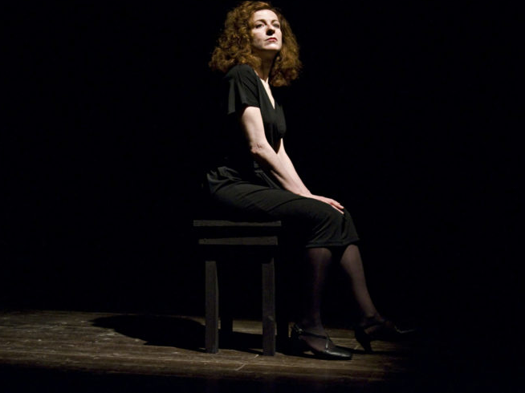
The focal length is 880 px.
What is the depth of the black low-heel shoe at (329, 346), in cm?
326.5
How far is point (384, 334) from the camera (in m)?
3.292
